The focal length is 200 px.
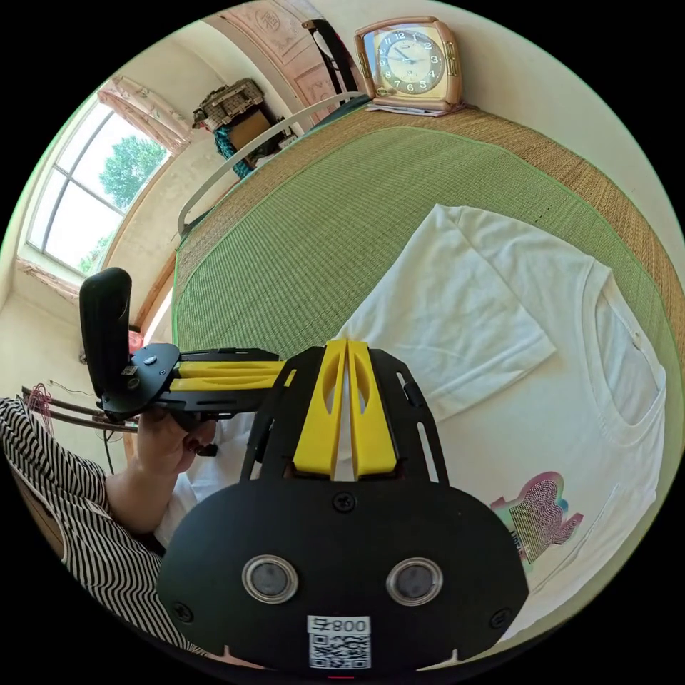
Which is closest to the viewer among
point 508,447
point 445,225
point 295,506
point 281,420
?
point 295,506

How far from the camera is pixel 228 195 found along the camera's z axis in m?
0.487

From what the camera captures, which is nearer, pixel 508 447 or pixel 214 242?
pixel 508 447

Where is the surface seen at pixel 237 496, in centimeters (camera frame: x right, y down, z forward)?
(-3.1, 4.2, 4.2)

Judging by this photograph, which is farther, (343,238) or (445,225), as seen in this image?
(343,238)

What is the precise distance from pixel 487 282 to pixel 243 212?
51.2 cm

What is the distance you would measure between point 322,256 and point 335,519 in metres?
0.253

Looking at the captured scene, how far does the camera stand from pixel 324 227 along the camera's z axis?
0.251m

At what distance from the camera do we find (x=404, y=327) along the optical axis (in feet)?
0.529

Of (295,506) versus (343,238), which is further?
(343,238)

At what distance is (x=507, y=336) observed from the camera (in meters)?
0.129

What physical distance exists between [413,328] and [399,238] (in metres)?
0.115

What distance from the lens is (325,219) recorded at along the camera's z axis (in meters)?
0.256

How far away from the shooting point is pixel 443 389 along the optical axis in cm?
13.9

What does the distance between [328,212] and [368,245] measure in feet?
0.346

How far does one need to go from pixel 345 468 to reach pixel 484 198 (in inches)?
13.16

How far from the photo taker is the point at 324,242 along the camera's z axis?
0.242 meters

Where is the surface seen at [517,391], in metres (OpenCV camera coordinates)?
(0.131, 0.034, 0.116)

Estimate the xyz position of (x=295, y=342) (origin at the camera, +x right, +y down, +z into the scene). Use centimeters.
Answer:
(-5.6, -0.5, 21.4)

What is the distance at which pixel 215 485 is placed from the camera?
0.189 m

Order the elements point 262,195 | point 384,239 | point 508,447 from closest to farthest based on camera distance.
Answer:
point 508,447, point 384,239, point 262,195

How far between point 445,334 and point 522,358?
0.224 feet

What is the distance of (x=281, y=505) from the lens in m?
0.042
